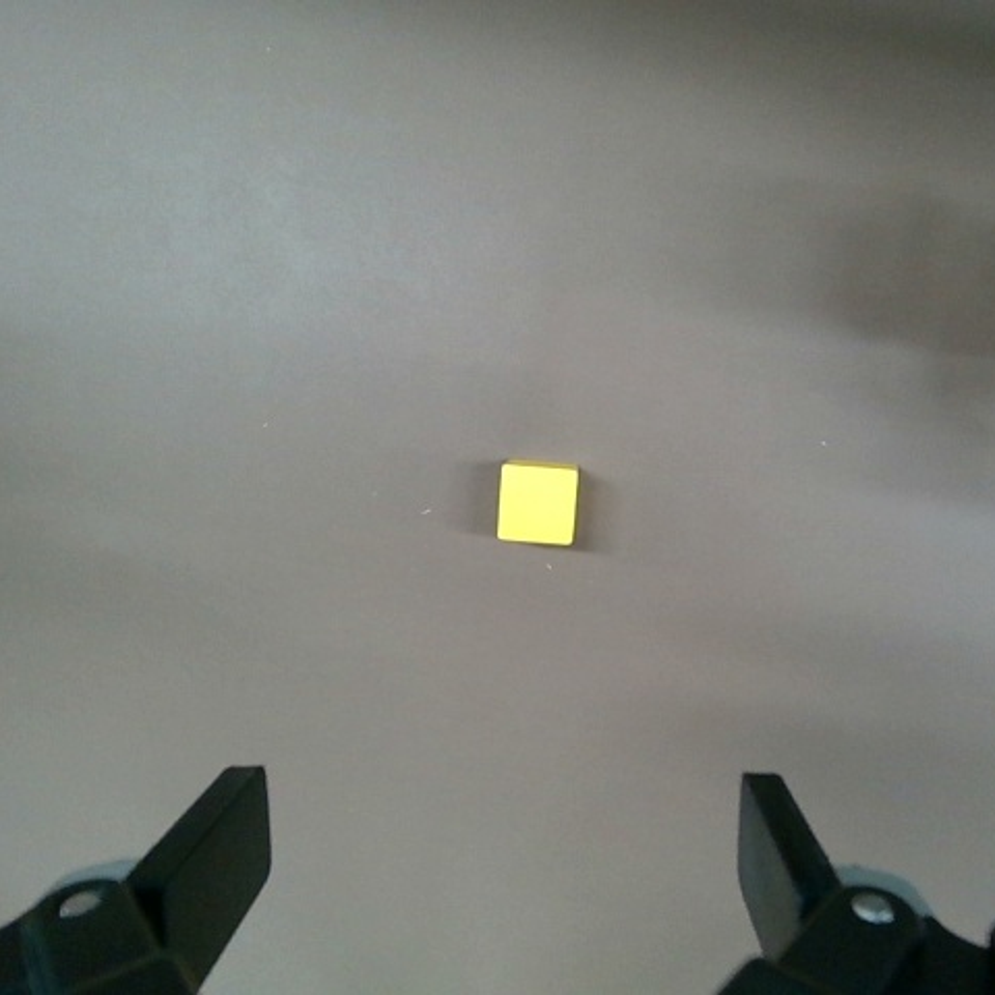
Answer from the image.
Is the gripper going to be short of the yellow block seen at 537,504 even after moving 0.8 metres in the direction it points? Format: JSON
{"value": false}

